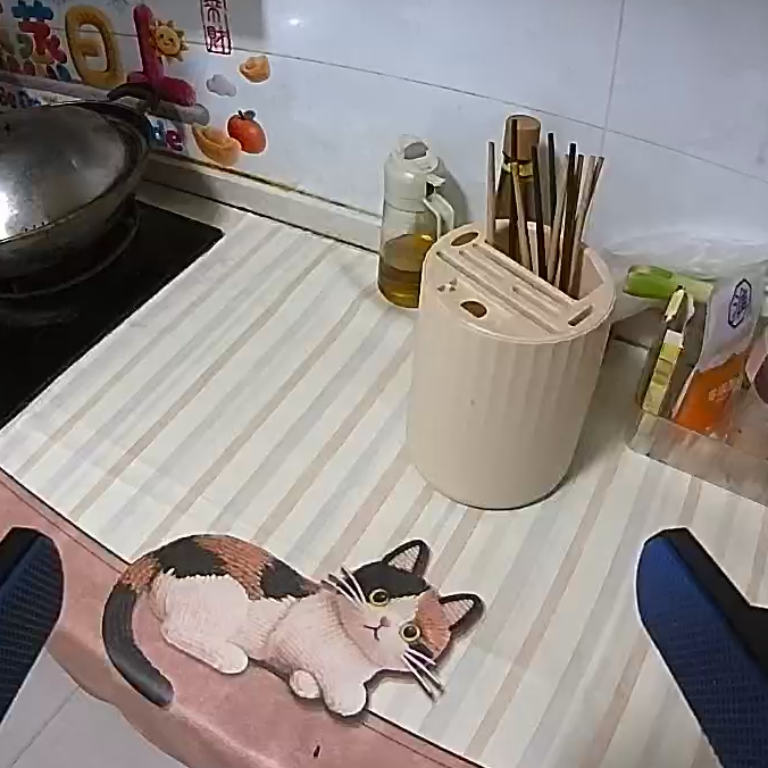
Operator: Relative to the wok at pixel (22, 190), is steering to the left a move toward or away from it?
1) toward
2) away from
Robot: 1)
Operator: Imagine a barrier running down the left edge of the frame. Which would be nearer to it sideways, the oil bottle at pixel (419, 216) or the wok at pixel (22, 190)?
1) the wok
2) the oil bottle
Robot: 1)
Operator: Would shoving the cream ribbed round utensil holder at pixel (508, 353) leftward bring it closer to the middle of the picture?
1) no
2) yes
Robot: 2)
